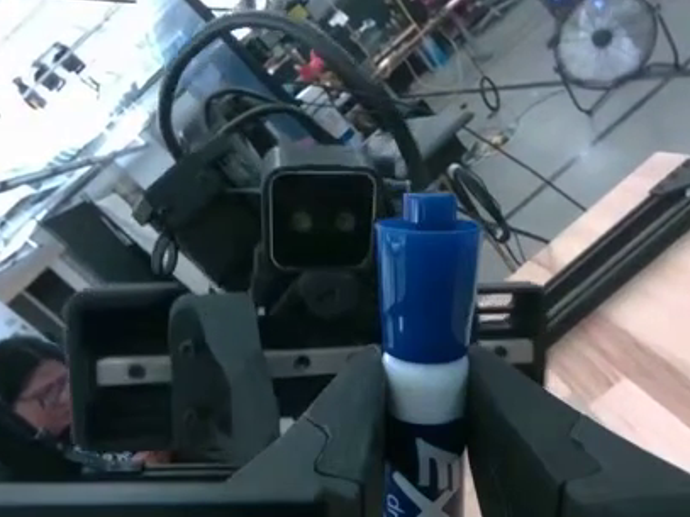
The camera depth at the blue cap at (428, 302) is 0.087 meters.
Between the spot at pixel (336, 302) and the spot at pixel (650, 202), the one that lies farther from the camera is the spot at pixel (650, 202).
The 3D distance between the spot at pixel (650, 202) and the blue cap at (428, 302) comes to 0.640 meters.
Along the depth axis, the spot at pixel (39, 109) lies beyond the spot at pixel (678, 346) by 3.321 meters.
